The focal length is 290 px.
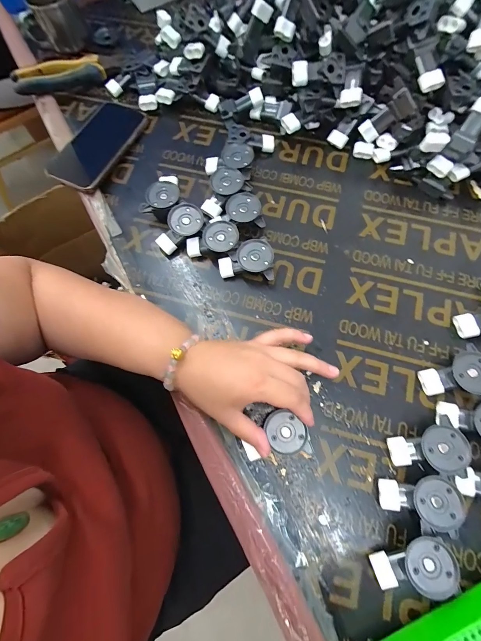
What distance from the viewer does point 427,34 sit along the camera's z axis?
1.115 ft

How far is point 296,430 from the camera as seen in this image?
293 millimetres

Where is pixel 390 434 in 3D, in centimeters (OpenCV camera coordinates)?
(15.9, 12.1, 31.1)

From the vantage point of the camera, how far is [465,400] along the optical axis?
12.68 inches

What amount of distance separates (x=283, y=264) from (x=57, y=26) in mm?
558

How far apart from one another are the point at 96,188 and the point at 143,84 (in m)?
0.191

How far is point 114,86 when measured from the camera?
460mm

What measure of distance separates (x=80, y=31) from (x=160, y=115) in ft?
0.764

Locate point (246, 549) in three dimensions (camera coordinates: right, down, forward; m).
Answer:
(0.006, 0.216, 0.277)

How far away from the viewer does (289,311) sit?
1.174 ft

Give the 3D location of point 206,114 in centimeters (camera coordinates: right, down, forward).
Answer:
(-5.3, -32.2, 45.8)

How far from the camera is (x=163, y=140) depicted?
0.441 meters

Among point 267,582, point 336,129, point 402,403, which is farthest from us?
point 336,129

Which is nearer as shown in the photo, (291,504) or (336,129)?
(291,504)

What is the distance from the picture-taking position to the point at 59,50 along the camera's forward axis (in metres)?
0.484

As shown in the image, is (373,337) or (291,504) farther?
(373,337)

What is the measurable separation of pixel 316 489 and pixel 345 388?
109 mm

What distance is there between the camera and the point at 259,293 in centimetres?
36.7

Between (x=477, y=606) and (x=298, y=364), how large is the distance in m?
0.240

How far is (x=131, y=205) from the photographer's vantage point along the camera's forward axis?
1.319 ft

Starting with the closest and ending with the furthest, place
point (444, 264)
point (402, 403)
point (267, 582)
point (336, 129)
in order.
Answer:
point (267, 582), point (402, 403), point (444, 264), point (336, 129)

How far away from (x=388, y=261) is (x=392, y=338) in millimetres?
102

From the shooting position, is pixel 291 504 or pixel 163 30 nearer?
pixel 291 504
